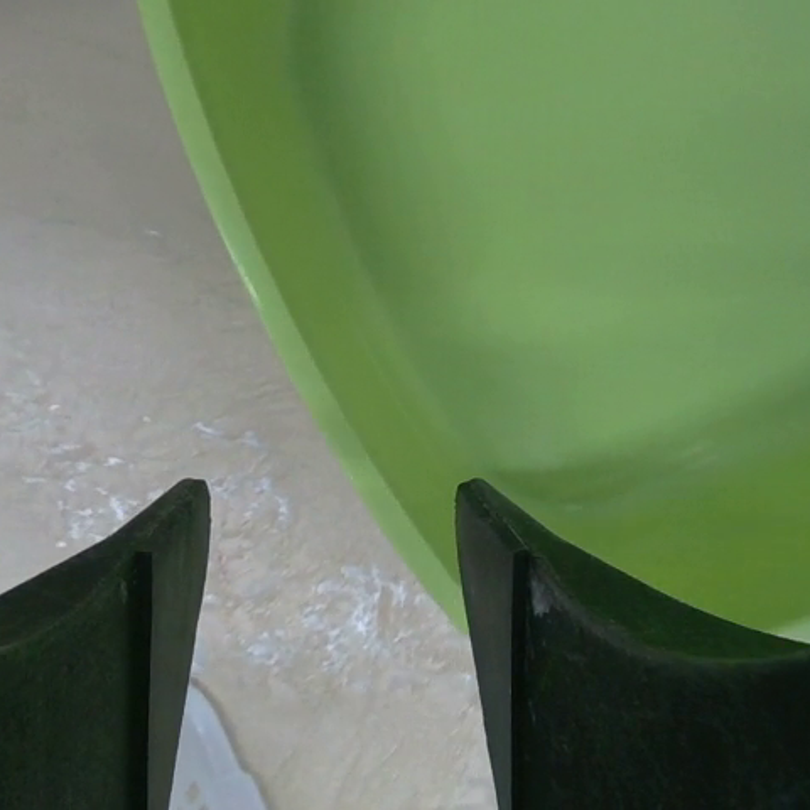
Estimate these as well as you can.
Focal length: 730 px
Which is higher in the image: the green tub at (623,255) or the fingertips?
The green tub at (623,255).
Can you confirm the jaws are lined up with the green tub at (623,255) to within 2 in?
No.
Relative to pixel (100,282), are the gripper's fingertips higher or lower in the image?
Lower.
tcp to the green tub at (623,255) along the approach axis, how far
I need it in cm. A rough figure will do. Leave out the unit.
12
